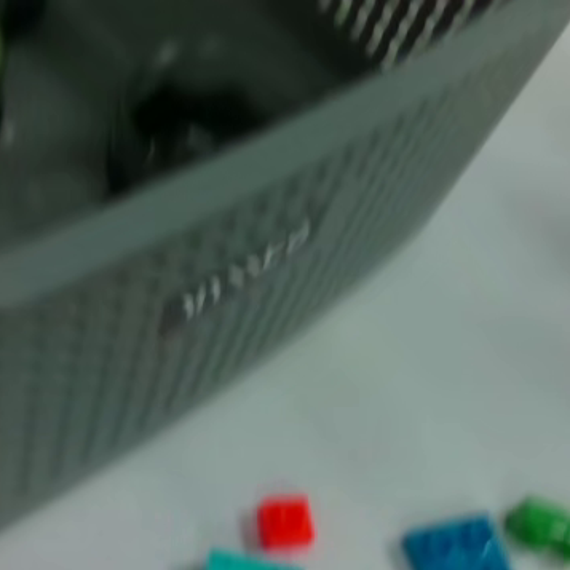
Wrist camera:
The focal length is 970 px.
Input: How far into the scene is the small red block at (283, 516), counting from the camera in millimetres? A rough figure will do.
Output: Roughly 325 mm.
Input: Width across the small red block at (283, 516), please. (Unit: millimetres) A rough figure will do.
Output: Roughly 18 mm.
